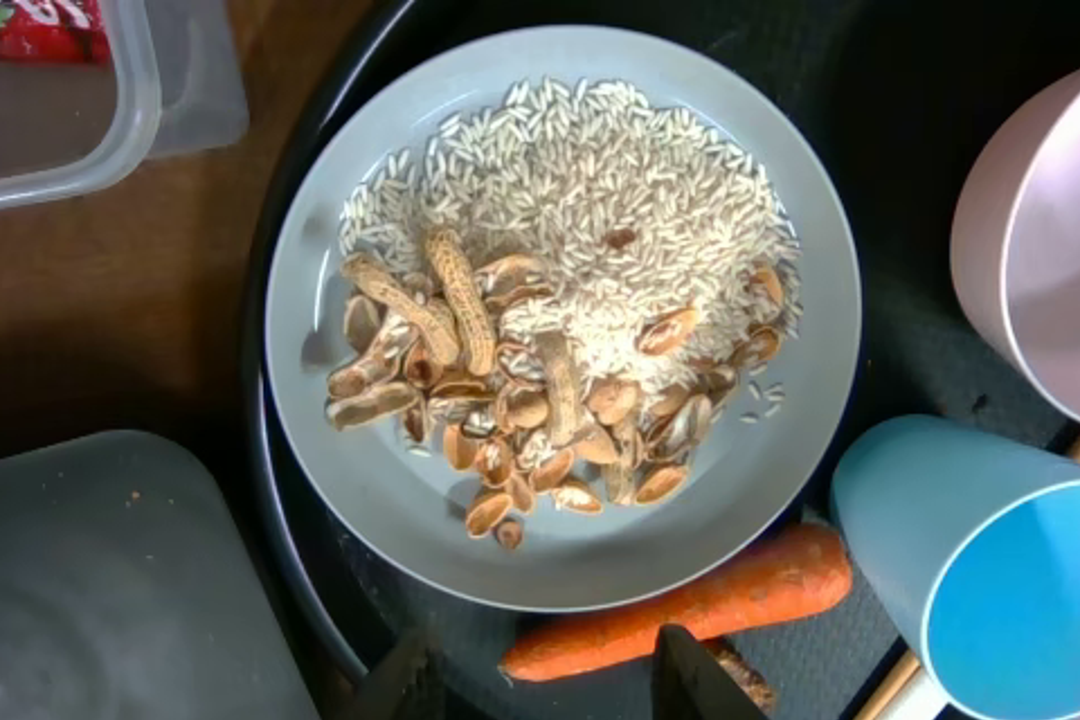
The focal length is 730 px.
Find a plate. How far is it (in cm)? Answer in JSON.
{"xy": [599, 561], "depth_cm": 26.6}
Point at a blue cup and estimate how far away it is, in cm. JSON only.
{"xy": [1024, 554], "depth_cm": 23.9}
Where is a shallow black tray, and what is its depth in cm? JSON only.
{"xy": [898, 77], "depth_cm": 23.2}
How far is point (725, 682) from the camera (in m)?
0.075
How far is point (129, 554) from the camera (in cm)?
26.1
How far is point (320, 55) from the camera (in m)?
0.218
